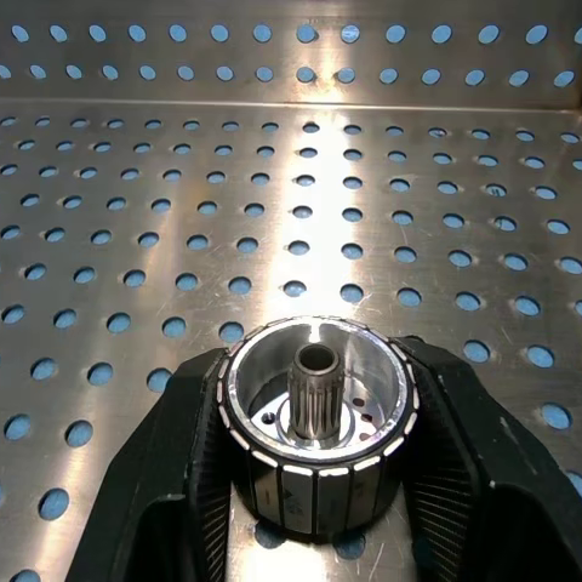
the metal roller seen at (317,412) range from camera: 8.3 cm
the metal roller seen at (317,412) width, estimated: 3.4 cm
